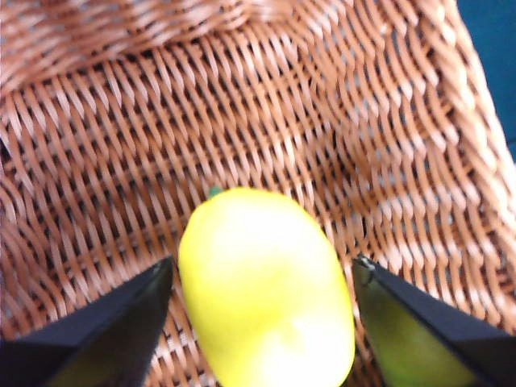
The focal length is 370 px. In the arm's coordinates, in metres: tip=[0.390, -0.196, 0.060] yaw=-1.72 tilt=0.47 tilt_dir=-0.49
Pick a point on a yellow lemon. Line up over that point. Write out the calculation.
Yellow lemon: pixel (266, 291)
Spot straight below the gripper: (267, 281)
Gap right in the picture: about -0.002 m
Gap up in the picture: about 0.000 m
Picture right, in the arm's axes = (cos(yaw), sin(yaw)) = (cos(-1.72), sin(-1.72)) = (-0.149, -0.989)
Picture up, in the arm's axes = (-sin(yaw), cos(yaw)) = (0.989, -0.149)
Move = gap right * picture right + gap up * picture up = -0.002 * (-0.149, -0.989) + 0.000 * (0.989, -0.149) = (0.000, 0.002) m
New position = tip + move = (0.390, -0.196) + (0.000, 0.002) = (0.390, -0.194) m
Length of the move = sqrt(0.000^2 + 0.002^2) = 0.002 m
Lined up to begin with (within 0.02 m)? 0.002 < 0.02, so yes
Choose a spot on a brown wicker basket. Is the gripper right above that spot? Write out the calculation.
Brown wicker basket: pixel (241, 120)
Spot straight below the gripper: (267, 281)
Gap right in the picture: about -0.004 m
Gap up in the picture: about 0.068 m
Picture right, in the arm's axes = (cos(yaw), sin(yaw)) = (cos(-1.72), sin(-1.72)) = (-0.149, -0.989)
Picture up, in the arm's axes = (-sin(yaw), cos(yaw)) = (0.989, -0.149)
Move = gap right * picture right + gap up * picture up = -0.004 * (-0.149, -0.989) + 0.068 * (0.989, -0.149) = (0.068, -0.006) m
New position = tip + move = (0.390, -0.196) + (0.068, -0.006) = (0.458, -0.202) m
Length of the move = sqrt(0.068^2 + (-0.006)^2) = 0.068 m
Lined up (within 0.02 m)? 0.068 >= 0.02, so no
